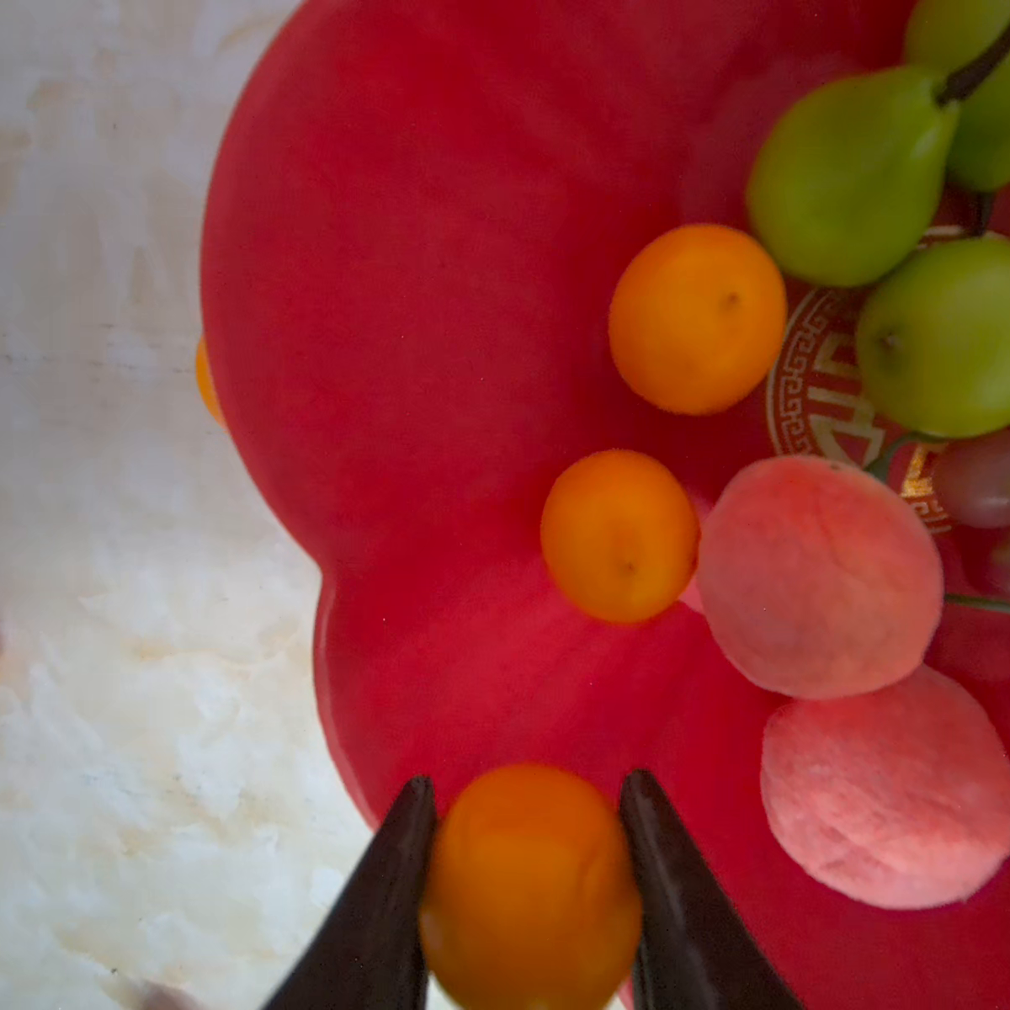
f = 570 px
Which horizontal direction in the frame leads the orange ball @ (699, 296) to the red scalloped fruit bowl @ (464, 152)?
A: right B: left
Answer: B
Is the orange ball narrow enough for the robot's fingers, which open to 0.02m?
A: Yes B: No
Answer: B
